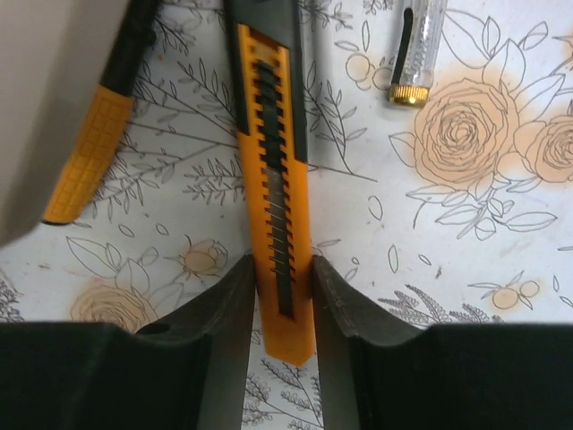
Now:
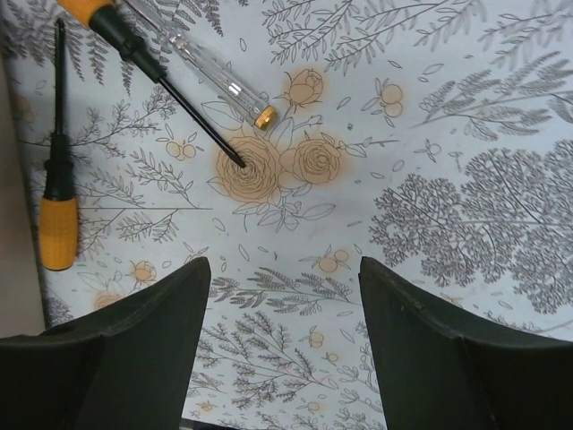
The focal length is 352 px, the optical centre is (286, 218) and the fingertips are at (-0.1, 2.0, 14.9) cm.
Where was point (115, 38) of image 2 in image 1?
out of view
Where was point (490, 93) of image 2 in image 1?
out of view
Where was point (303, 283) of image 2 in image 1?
[459, 318]
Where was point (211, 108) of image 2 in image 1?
[453, 22]
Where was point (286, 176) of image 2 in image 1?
[513, 159]
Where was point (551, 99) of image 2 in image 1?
out of view
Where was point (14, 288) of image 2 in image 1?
out of view
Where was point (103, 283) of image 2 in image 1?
[113, 264]
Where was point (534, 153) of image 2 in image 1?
out of view
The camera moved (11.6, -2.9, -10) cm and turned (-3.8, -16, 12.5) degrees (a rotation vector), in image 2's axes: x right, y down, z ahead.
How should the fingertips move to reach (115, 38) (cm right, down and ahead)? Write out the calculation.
Same point in image 1: out of view, so can't triangulate
Depth by eye ≈ 18.0 cm
Right of the camera ≈ -8.9 cm
Down from the camera ≈ -9.3 cm
Offset = (right, down, depth) − fingertips = (-8.9, -9.3, 18.0) − (-0.1, 2.0, 14.9) = (-8.8, -11.3, 3.1) cm
Between the fingers? no
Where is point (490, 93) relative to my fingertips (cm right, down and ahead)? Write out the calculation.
Same point in image 1: out of view, so can't triangulate
Depth by eye ≈ 16.9 cm
Right of the camera = (x − centre x) × depth ÷ focal length = (490 − 286) × 16.9 ÷ 352 = 9.8 cm
Down from the camera = (y − centre y) × depth ÷ focal length = (93 − 218) × 16.9 ÷ 352 = -6.0 cm
Offset = (right, down, depth) − fingertips = (9.8, -6.0, 16.9) − (-0.1, 2.0, 14.9) = (9.9, -8.0, 2.0) cm
Between the fingers? no
